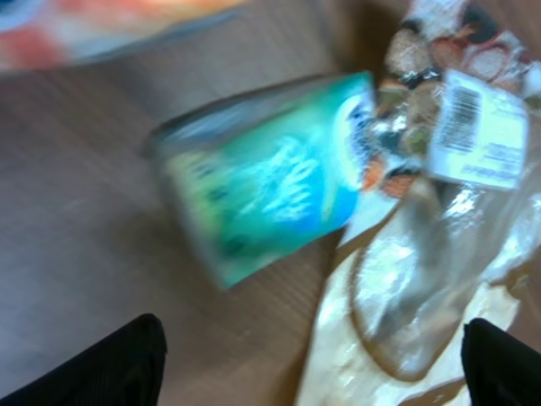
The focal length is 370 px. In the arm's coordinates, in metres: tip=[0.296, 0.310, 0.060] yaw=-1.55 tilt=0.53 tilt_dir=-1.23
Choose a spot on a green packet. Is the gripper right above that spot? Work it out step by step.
Green packet: pixel (262, 156)
Where the gripper would land: (263, 270)
Gap right in the image ≈ 0.001 m
Gap up in the image ≈ 0.041 m
Image right, in the arm's axes = (cos(yaw), sin(yaw)) = (cos(-1.55), sin(-1.55)) = (0.021, -1.000)
Image up, in the arm's axes = (-sin(yaw), cos(yaw)) = (1.000, 0.021)
Move = gap right · image right + gap up · image up = 0.001 · (0.021, -1.000) + 0.041 · (1.000, 0.021) = (0.041, 0.000) m
Goal = tip + move = (0.296, 0.310) + (0.041, 0.000) = (0.337, 0.310) m
Distance to move = √(0.041² + 0.000²) = 0.041 m
Lined up (within 0.02 m)? 0.041 ≥ 0.02, so no
